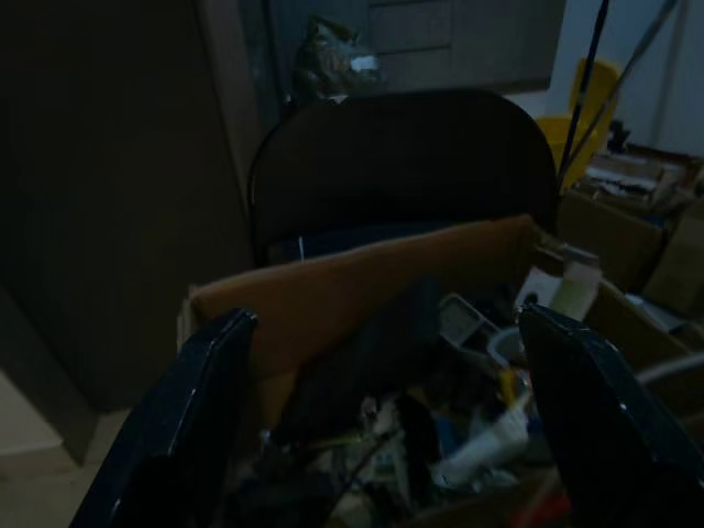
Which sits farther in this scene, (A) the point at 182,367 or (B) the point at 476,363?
(B) the point at 476,363

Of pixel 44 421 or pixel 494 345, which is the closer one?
pixel 494 345

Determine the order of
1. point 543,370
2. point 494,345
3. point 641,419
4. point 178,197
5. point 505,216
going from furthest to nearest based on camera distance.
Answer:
point 178,197 → point 505,216 → point 494,345 → point 543,370 → point 641,419

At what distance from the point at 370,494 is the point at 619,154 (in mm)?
1095

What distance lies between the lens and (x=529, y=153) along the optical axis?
587 millimetres

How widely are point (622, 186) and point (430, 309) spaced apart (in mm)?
890

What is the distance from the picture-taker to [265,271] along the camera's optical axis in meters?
0.511

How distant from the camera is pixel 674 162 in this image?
1.102 meters

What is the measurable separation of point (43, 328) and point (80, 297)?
4.63 inches

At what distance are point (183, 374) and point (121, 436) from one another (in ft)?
0.042

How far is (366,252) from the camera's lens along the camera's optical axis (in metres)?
0.531

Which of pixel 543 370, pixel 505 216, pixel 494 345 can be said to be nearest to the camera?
pixel 543 370

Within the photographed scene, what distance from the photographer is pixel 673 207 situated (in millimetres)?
1048

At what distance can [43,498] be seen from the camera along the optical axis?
0.894m

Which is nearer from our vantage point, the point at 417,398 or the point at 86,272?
the point at 417,398

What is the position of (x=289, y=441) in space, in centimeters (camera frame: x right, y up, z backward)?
(-7.1, -19.5, -48.9)

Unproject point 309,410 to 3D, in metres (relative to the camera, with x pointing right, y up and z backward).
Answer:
(-0.048, -0.156, -0.471)

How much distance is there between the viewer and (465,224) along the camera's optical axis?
0.567 metres

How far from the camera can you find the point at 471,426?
0.447 m

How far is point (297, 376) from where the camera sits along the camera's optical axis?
1.940 feet

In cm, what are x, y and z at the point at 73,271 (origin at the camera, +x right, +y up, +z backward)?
(-53.8, -1.7, -85.3)

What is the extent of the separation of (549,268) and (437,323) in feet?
0.689

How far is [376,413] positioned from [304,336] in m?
0.136
